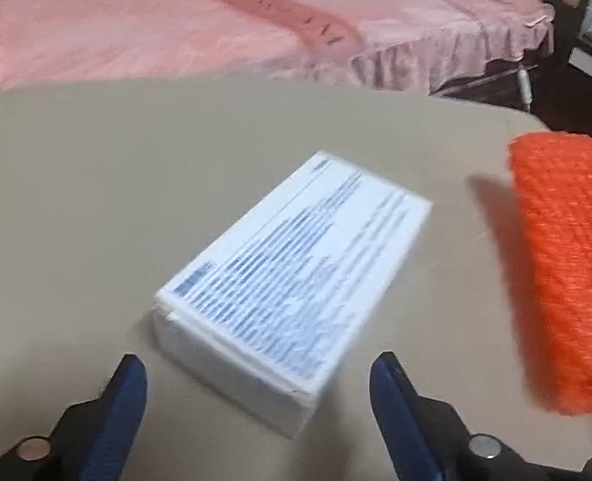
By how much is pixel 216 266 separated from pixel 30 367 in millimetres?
77

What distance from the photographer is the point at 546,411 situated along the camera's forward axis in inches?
5.90

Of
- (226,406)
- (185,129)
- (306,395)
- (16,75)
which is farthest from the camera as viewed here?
(16,75)

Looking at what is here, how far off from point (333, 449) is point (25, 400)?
0.104m

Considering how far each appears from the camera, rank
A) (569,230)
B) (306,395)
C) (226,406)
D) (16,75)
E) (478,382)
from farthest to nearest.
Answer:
1. (16,75)
2. (569,230)
3. (478,382)
4. (226,406)
5. (306,395)

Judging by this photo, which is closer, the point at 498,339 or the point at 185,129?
the point at 498,339

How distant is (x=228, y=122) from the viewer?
0.846 feet

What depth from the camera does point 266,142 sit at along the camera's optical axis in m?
0.246

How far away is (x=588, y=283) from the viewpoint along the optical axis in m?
0.166

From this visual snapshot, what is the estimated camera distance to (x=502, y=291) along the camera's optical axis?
0.637 feet

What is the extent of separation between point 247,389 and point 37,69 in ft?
1.537

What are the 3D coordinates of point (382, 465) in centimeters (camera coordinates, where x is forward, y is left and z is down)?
(12.9, -2.9, 7.2)

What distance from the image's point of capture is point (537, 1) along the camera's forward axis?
1.282m

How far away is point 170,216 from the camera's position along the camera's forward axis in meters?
0.194

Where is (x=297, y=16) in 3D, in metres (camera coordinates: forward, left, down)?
(0.653, -0.009, -0.361)

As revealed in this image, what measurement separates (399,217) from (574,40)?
146.8cm

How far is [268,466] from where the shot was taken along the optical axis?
124mm

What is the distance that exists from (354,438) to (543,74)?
5.053 feet

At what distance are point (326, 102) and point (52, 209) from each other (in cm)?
19.0

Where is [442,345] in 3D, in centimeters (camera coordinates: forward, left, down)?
(16.7, -5.9, 4.2)

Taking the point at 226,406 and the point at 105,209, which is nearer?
the point at 226,406

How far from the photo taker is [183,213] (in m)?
0.197

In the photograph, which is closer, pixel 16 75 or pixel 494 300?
pixel 494 300
